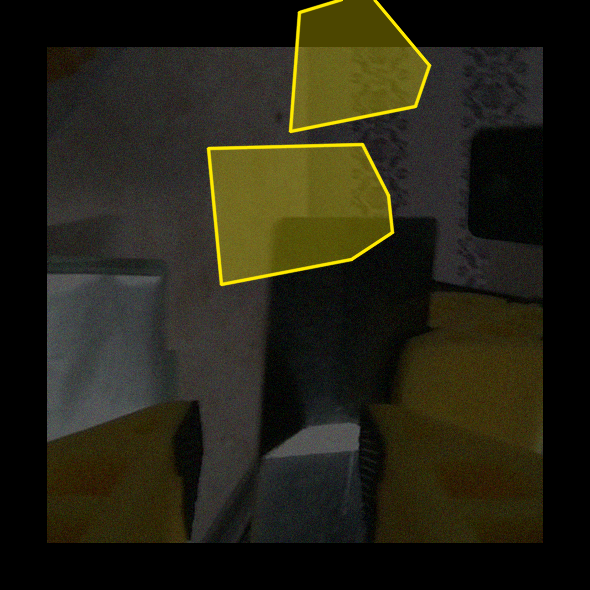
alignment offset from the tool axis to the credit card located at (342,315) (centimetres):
right 1.2, up 1.4
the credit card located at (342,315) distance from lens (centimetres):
10.1
